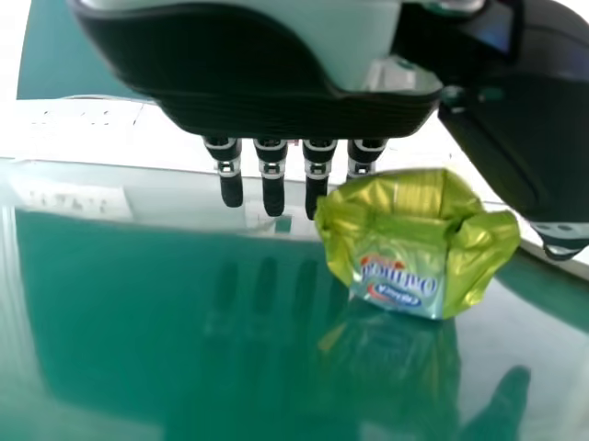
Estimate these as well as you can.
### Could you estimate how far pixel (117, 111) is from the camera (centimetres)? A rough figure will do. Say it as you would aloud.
forty-one centimetres

